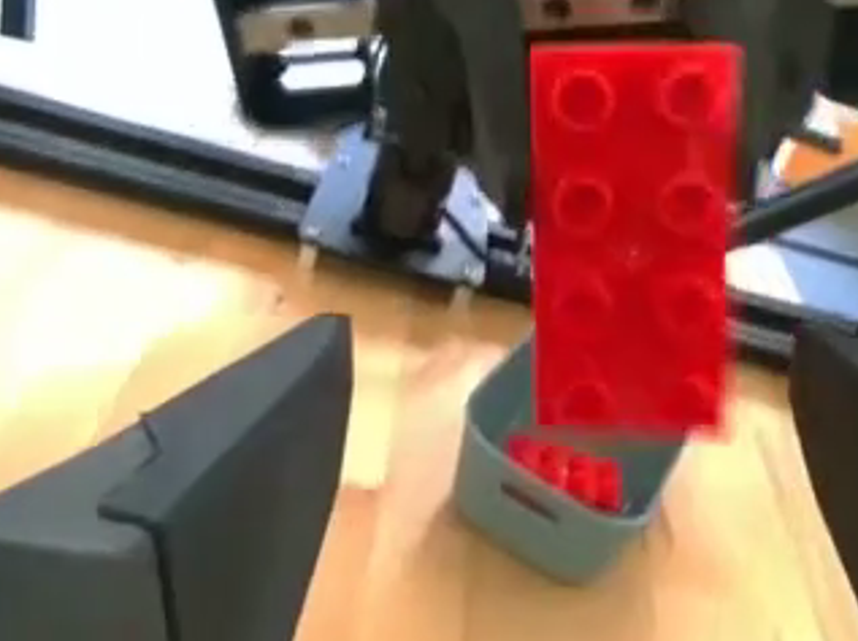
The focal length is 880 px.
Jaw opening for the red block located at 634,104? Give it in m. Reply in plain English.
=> Approximately 0.03 m.
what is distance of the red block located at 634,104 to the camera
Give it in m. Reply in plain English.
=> Estimated at 0.13 m.
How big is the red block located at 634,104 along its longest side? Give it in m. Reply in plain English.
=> Approximately 0.06 m.
